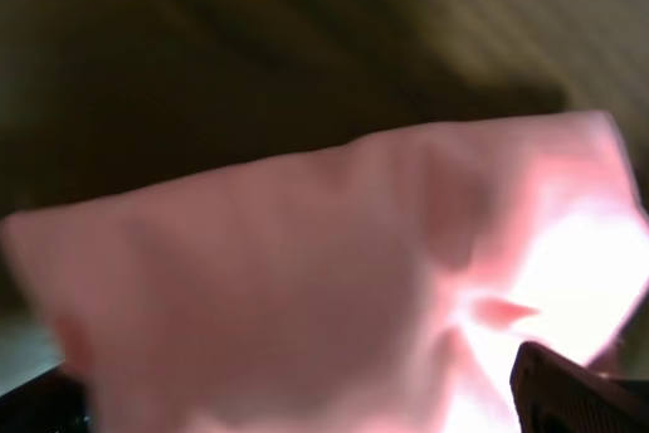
[request] Would the hand remain short of the pink fabric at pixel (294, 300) following a 1 centimeter forward move along its axis?
[A] Yes
[B] No
[reply] [A]
[request] How big is the sideways gap from the hand to the pink fabric, and which way? Give it in cm.
[reply] Left by 0.4 centimeters
